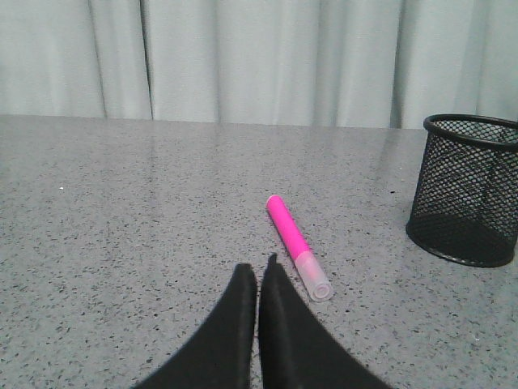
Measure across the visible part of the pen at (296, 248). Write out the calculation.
Real span ≈ 1.5 cm
Opposite edges: (289, 252), (307, 243)
Span in the image = √((307 - 289)² + (252 - 243)²) = 20 px
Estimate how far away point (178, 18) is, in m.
0.582
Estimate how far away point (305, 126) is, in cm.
66.2
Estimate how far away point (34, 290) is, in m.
0.250
